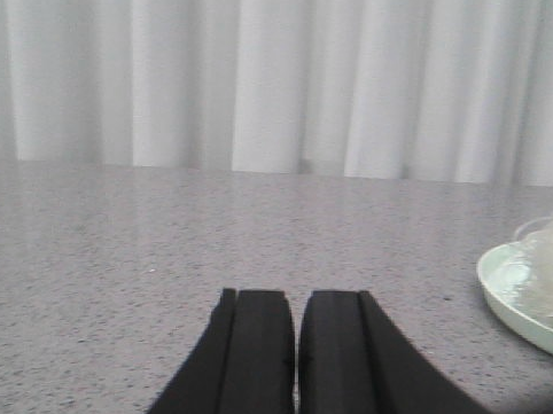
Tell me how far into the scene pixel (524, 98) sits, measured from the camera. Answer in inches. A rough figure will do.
28 in
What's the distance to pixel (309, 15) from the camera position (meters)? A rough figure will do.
0.68 m
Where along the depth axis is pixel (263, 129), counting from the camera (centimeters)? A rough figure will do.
71 cm
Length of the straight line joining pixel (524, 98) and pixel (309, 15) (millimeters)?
293 mm
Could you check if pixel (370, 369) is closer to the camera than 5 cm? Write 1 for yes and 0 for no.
0
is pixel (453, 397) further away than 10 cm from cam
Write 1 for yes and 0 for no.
0
